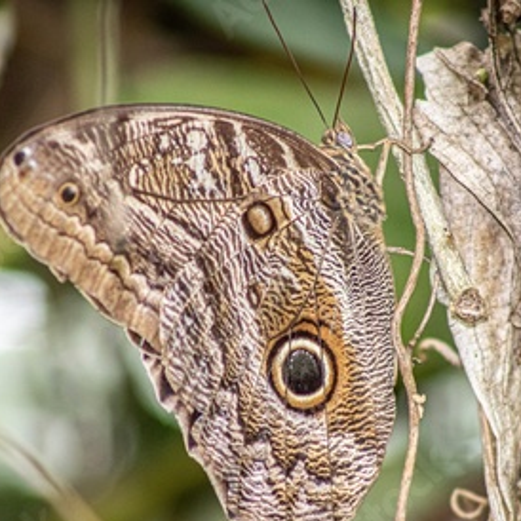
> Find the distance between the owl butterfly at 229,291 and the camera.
The depth is 0.300 m.
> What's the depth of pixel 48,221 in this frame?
0.294 m or so.
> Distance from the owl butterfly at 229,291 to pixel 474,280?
roughly 0.048 m
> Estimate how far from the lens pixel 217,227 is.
It's roughly 0.296 m from the lens.
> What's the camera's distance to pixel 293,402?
It's roughly 0.300 m from the lens.
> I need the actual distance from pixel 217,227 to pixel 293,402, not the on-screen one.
About 0.035 m, straight-line.
